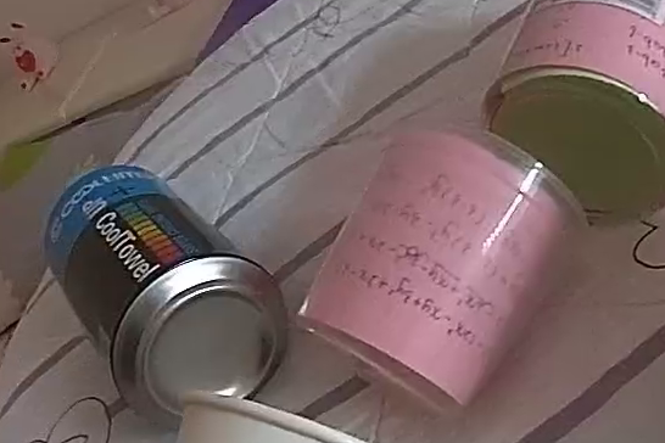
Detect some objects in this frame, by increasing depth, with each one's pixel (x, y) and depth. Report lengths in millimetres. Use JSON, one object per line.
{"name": "pink plastic cup", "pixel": [453, 241], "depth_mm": 196}
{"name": "black cylindrical can", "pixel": [174, 312], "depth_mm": 227}

